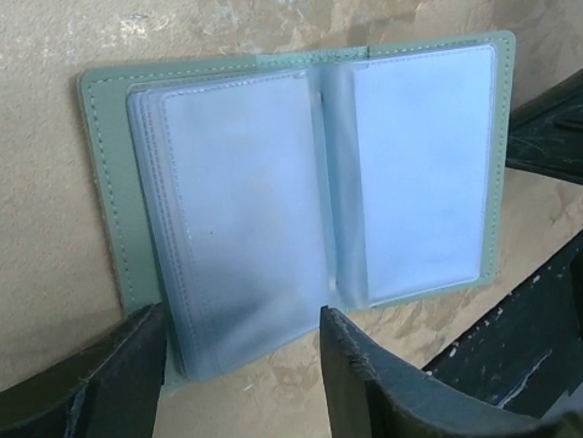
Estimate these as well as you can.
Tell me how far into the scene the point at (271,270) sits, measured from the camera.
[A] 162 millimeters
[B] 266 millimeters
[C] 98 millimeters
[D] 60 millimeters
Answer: A
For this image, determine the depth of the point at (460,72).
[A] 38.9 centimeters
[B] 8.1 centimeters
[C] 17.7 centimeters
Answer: C
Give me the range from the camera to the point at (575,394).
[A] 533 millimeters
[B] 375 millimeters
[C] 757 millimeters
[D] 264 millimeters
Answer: B
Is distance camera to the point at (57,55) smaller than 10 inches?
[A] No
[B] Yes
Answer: B
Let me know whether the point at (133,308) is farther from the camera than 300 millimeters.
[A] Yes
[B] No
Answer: B
